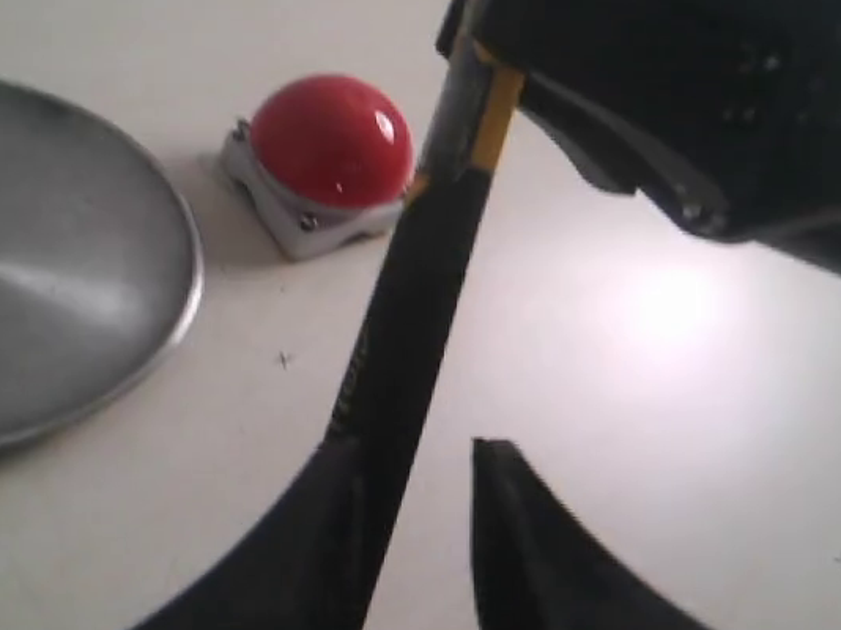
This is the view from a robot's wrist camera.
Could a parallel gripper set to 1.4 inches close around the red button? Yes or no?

no

